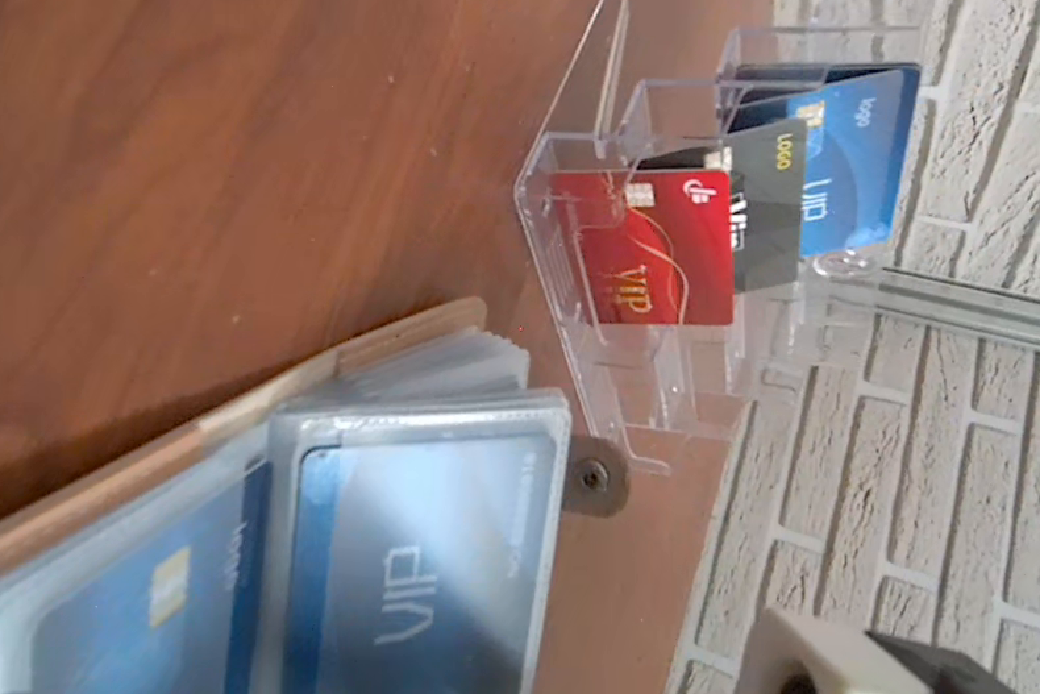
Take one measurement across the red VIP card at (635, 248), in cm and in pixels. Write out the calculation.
True size ~ 5.1 cm
Opposite edges: (576, 250), (731, 245)
Size in the image = sqrt((731 - 576)**2 + (250 - 245)**2) = 155 px
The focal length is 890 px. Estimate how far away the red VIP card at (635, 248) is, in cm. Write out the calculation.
Depth = focal length * true size / size in the image = 890 * 5.1 / 155 = 29.3 cm
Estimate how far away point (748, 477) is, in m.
0.850
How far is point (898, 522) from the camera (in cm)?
79.9
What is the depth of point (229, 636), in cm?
16.1
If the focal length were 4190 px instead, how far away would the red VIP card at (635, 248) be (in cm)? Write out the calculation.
Depth = focal length * true size / size in the image = 4190 * 5.1 / 155 = 137.9 cm
